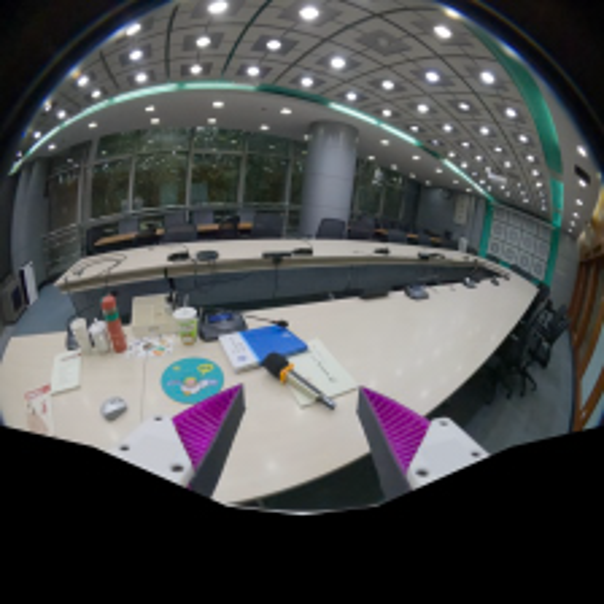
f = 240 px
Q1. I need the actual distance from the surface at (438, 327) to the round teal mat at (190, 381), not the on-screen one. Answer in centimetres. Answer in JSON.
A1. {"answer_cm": 127}

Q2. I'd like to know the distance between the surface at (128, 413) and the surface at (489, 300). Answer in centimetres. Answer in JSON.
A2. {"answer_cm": 276}

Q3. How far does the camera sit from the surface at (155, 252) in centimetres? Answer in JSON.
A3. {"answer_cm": 203}

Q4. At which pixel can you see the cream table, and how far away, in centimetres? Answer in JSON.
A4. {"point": [405, 346], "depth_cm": 100}

